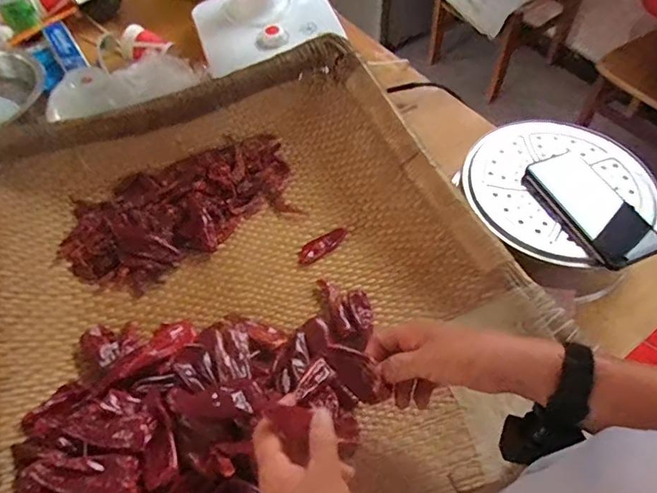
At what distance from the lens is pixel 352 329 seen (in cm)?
57.7

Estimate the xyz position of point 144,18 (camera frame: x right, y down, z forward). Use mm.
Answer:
(-403, -498, 1064)

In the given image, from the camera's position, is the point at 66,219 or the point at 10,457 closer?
the point at 10,457

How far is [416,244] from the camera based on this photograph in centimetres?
64.2

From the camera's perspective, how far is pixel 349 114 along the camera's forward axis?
0.72 metres

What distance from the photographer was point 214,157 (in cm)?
71.2

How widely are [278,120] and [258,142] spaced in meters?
0.05

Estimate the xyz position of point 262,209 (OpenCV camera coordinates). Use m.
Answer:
(-0.096, -0.053, 0.707)

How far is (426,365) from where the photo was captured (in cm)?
40.8

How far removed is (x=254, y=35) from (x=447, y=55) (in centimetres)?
134.8

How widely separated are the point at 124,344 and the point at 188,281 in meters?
0.11

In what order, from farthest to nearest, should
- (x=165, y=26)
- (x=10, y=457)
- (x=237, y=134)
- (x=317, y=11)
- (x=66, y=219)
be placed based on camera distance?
(x=165, y=26), (x=317, y=11), (x=237, y=134), (x=66, y=219), (x=10, y=457)

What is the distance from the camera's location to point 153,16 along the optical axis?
3.494ft

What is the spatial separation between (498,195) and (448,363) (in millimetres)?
298

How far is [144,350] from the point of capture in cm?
54.6

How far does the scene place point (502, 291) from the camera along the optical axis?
1.853ft

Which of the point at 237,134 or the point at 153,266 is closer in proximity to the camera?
the point at 153,266

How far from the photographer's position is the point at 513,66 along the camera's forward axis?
2172 mm

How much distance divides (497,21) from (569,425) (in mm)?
1622

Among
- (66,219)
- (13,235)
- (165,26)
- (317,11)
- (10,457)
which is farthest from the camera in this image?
(165,26)

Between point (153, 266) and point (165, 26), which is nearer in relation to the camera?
point (153, 266)

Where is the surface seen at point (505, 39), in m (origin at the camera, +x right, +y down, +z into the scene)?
(0.628, -0.734, 1.747)

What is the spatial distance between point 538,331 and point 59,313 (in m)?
0.56
